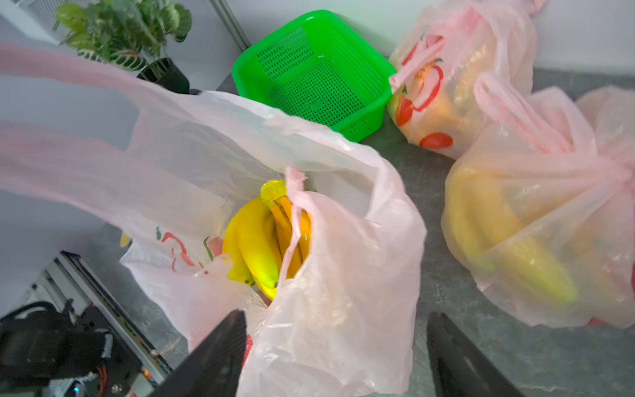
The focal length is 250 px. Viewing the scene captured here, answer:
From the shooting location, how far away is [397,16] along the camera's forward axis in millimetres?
507

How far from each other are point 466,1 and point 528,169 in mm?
260

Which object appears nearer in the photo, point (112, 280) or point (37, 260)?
point (112, 280)

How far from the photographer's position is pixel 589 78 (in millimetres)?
389

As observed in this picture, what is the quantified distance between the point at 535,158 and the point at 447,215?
0.359 feet

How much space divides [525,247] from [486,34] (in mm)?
265

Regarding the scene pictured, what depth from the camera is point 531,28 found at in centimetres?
29.1

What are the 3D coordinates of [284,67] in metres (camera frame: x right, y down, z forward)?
(-0.084, -0.318, 0.639)

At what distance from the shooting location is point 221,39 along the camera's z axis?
2.502ft

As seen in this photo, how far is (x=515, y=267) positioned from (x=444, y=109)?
21.5 cm

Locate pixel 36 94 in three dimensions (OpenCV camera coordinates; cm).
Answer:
(-54.8, -19.1, 51.8)

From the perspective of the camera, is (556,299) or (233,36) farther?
(233,36)

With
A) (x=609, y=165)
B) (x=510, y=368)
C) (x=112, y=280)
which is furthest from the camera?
(x=112, y=280)

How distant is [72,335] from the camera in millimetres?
417

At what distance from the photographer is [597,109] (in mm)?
230

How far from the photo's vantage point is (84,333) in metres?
0.442

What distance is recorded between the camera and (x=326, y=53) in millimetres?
626

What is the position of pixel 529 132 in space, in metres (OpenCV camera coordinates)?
(0.204, -0.059, 0.225)

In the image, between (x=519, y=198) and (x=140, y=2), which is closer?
(x=519, y=198)

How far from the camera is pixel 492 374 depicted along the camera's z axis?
58mm

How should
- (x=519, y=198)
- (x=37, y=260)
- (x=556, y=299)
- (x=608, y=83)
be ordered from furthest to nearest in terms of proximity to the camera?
(x=37, y=260) → (x=608, y=83) → (x=519, y=198) → (x=556, y=299)

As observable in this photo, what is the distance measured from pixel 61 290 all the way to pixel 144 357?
30.2 cm

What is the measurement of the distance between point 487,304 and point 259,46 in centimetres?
65.5
